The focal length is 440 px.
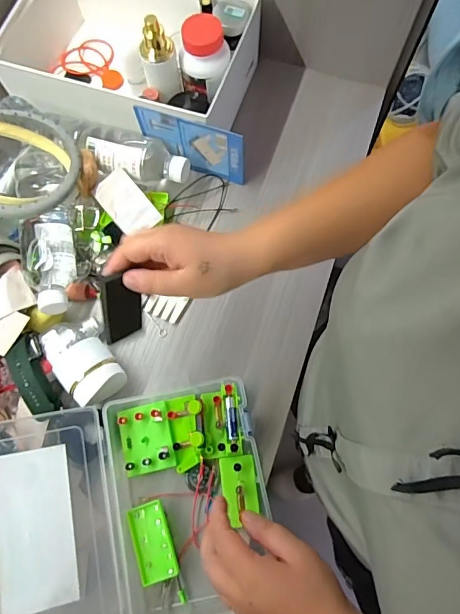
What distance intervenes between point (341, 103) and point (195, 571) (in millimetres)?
650

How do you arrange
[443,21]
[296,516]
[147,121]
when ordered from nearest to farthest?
1. [147,121]
2. [443,21]
3. [296,516]

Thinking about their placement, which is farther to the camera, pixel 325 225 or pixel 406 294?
pixel 325 225

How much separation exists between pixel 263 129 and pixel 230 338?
1.253ft

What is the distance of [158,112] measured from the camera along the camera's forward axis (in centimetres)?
52.7

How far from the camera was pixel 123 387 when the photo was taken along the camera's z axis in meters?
0.519

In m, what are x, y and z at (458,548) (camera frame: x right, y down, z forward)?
(0.110, 0.117, 0.213)

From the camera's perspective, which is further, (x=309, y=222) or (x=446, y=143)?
(x=309, y=222)

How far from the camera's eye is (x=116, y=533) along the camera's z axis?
475mm

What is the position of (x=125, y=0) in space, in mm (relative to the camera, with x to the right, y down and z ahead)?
(-156, -459, 659)

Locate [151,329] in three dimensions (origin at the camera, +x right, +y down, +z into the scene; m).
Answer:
(-0.098, 0.028, 0.552)

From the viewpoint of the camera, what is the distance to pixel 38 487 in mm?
454

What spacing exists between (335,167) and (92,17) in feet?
1.473

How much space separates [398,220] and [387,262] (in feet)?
0.098

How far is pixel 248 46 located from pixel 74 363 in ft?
1.643

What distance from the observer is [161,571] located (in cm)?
45.7

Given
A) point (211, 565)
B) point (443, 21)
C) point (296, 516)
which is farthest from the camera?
point (296, 516)

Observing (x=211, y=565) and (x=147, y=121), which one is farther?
(x=147, y=121)

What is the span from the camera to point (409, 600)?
234 millimetres

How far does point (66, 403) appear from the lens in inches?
20.17

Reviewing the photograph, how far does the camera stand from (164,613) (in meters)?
0.453

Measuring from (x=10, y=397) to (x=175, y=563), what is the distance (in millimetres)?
262

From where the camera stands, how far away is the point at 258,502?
0.473 metres
